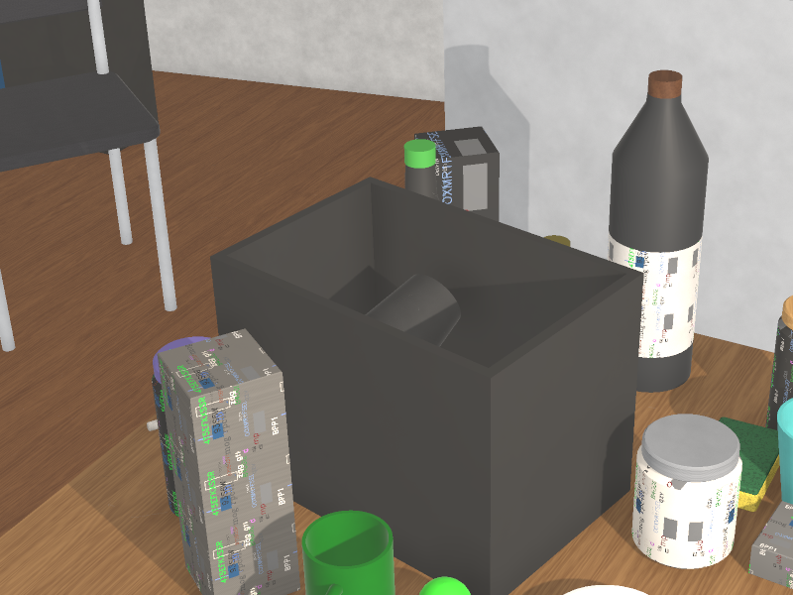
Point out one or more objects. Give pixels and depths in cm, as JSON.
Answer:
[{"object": "bottle", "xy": [661, 227], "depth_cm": 130.5}]

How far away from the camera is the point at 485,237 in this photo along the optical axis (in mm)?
1244

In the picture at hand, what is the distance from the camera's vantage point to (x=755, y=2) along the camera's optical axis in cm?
153.8

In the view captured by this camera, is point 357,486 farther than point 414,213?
No

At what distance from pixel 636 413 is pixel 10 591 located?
23.45 inches

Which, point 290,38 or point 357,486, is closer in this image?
point 357,486

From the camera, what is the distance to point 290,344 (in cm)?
117.2

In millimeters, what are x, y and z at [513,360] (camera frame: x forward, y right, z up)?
(1044, 86, -46)

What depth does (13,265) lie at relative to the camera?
355.9cm

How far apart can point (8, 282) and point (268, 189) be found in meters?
0.769

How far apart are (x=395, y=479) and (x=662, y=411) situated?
33.8cm

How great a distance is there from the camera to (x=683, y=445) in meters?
1.141

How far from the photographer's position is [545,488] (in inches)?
44.88

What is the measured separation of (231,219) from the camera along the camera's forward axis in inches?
147.36

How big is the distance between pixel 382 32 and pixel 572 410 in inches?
132.32

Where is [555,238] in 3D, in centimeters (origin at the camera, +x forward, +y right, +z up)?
(136.3, 15.2, 5.6)

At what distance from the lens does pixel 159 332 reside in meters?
3.252

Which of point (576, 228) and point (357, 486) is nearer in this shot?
point (357, 486)
